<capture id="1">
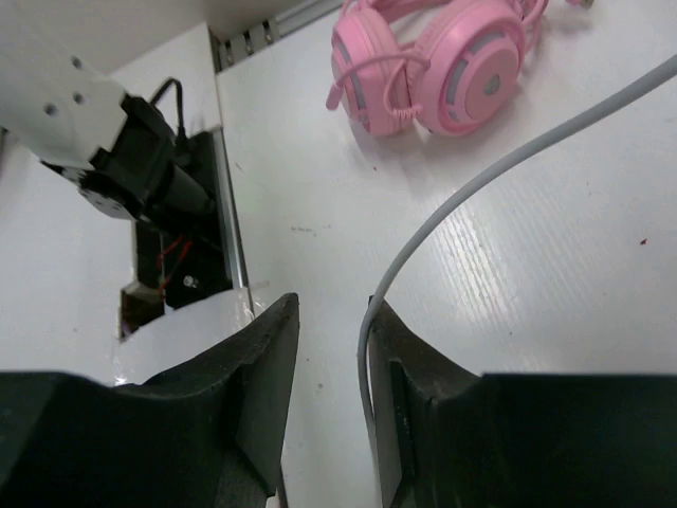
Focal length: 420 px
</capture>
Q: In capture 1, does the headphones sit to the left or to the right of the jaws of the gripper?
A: right
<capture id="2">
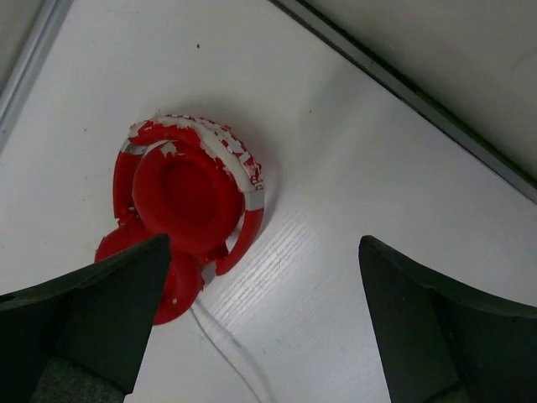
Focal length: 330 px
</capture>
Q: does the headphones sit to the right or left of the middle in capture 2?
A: left
